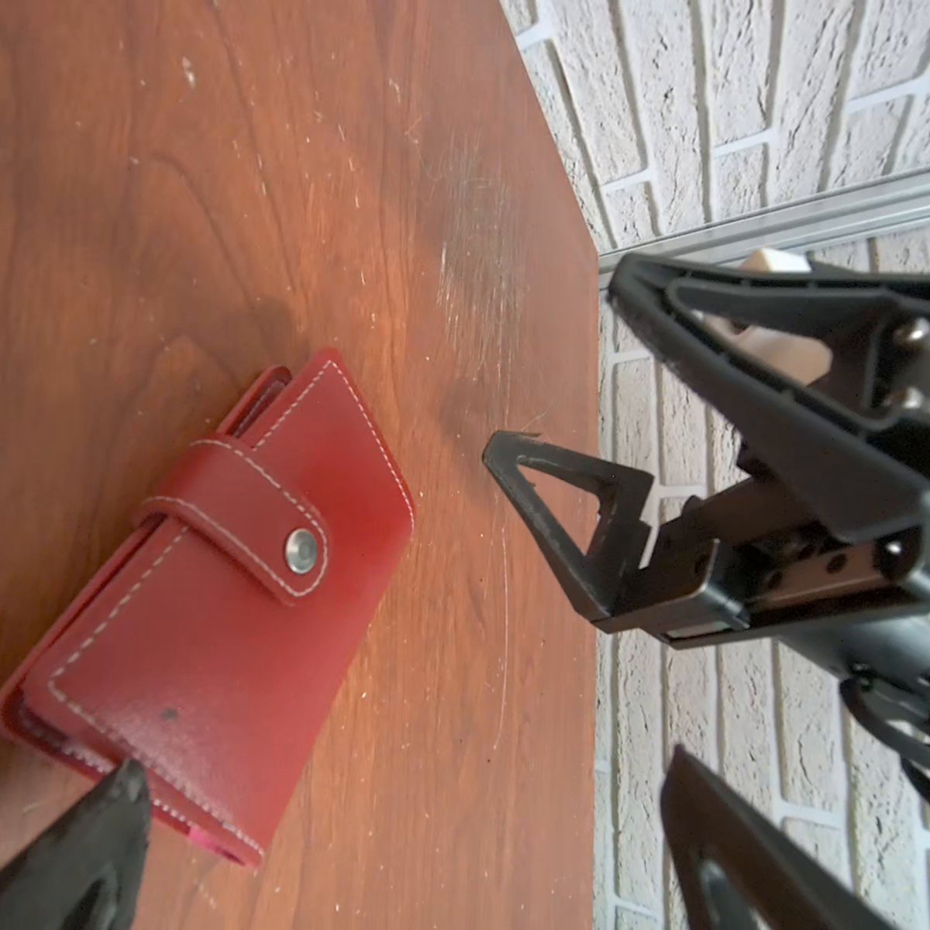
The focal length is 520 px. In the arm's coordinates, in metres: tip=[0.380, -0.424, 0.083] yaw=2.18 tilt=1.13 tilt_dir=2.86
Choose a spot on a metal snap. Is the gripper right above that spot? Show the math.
Metal snap: pixel (300, 553)
Where the gripper would land: (252, 749)
Offset right in the image ≈ 0.009 m
Offset up in the image ≈ 0.039 m
Image right, in the arm's axes = (cos(yaw), sin(yaw)) = (cos(2.18), sin(2.18)) = (-0.572, 0.820)
Image up, in the arm's axes = (-sin(yaw), cos(yaw)) = (-0.820, -0.572)
Move = offset right × image right + offset up × image up = 0.009 × (-0.572, 0.820) + 0.039 × (-0.820, -0.572) = (-0.037, -0.015) m
Goal = tip + move = (0.380, -0.424) + (-0.037, -0.015) = (0.343, -0.439) m
Length of the move = √((-0.037)² + (-0.015)²) = 0.040 m
Lined up (within 0.02 m)? 0.040 ≥ 0.02, so no
